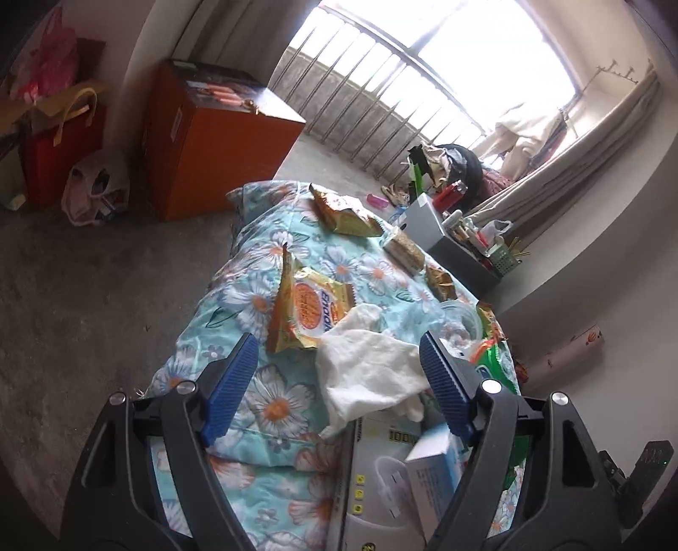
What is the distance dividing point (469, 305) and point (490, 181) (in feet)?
4.568

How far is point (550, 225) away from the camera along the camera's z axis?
118.4 cm

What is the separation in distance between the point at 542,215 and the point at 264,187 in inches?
61.96

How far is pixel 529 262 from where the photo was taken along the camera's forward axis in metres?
1.256

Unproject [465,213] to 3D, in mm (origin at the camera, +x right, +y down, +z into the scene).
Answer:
(772, -348, 1469)

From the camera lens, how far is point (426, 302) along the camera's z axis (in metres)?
0.382

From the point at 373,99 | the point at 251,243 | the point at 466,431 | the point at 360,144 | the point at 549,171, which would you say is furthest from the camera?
the point at 360,144

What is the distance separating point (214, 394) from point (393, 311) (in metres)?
0.272

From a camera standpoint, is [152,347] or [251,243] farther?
[152,347]

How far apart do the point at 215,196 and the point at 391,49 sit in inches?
68.59

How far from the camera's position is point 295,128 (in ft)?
2.664

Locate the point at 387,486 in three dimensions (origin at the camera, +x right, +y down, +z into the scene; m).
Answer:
(0.035, 0.165, 0.146)

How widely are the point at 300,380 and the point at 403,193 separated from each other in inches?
88.37

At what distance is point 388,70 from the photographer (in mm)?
1575

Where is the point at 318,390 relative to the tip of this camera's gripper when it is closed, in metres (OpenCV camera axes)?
(-0.019, 0.068, 0.075)

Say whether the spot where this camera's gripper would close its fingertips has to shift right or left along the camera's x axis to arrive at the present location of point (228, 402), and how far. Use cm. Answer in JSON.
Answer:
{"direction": "left", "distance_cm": 4.0}

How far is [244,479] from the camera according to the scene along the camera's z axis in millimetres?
129

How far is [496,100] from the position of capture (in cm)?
169.3

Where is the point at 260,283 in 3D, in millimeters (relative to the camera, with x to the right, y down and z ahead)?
(-75, 13, 236)

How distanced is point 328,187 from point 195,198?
0.973 m

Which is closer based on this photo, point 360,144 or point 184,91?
point 184,91

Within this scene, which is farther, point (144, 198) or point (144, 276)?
point (144, 198)

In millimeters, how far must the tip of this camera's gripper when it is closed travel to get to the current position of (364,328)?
138

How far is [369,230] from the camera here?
15.35 inches

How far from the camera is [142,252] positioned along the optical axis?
628 millimetres

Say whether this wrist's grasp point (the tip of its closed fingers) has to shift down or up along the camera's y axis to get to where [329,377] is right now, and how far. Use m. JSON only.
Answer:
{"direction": "down", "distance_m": 0.049}

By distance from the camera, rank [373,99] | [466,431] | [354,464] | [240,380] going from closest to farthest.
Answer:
[466,431] → [240,380] → [354,464] → [373,99]
